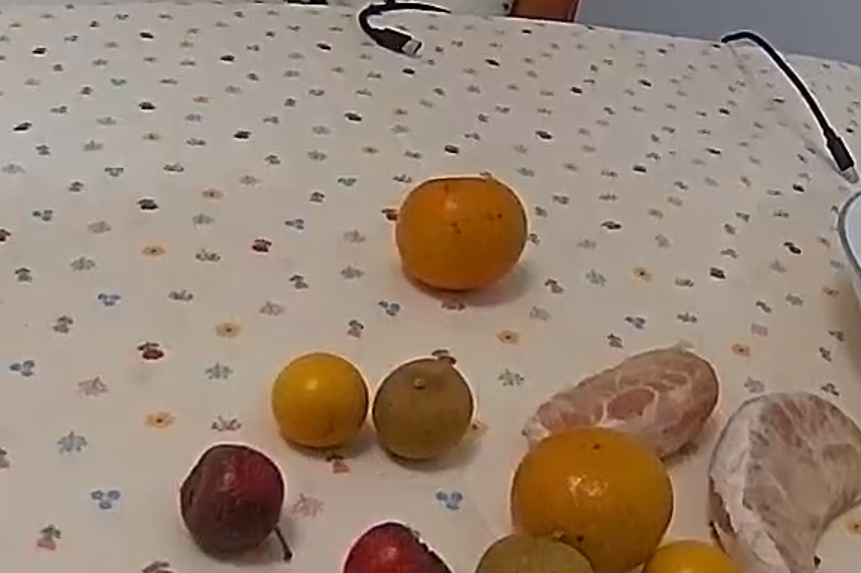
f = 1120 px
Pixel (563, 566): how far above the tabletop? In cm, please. 2.2 cm.
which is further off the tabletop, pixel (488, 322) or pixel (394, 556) Pixel (394, 556).
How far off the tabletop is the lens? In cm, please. 19.5 cm.
